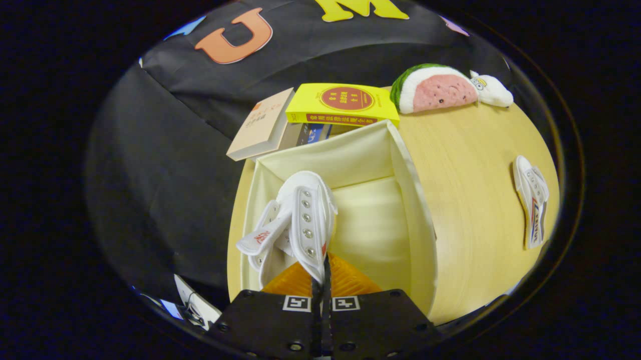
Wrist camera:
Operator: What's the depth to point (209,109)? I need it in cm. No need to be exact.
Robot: 56
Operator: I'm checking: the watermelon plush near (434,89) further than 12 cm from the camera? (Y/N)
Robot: Y.
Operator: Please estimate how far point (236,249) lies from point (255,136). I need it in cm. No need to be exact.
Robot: 34
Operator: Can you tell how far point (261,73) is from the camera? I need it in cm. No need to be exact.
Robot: 45
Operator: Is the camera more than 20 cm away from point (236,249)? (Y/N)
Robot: Y.
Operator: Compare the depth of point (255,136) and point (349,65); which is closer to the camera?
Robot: point (255,136)
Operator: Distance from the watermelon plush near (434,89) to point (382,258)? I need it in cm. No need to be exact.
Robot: 43
